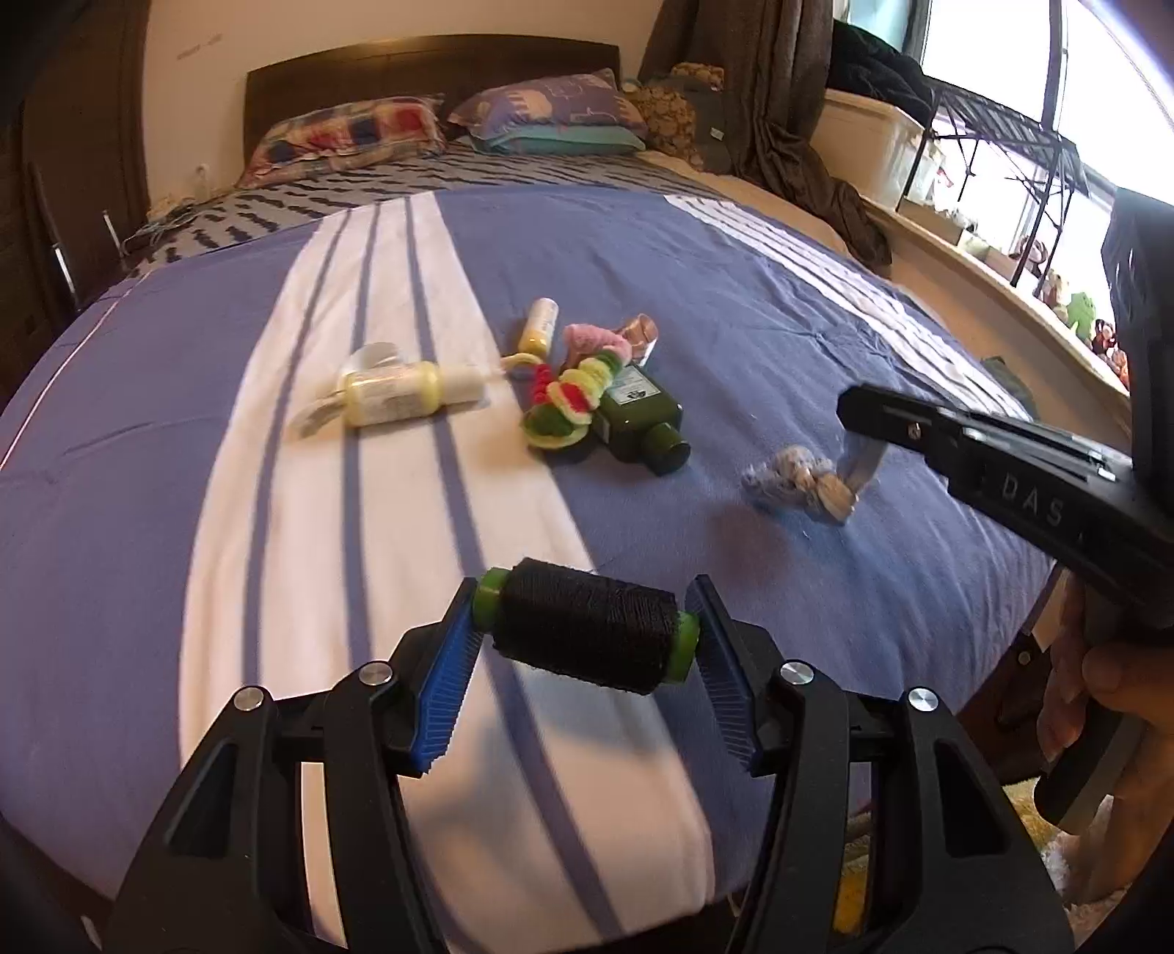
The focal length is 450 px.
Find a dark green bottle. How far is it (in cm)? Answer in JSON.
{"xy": [637, 419], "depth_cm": 22.5}
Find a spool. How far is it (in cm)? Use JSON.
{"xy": [577, 624], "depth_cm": 10.2}
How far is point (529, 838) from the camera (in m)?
0.11
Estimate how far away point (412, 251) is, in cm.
44.5
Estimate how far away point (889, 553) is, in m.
0.20
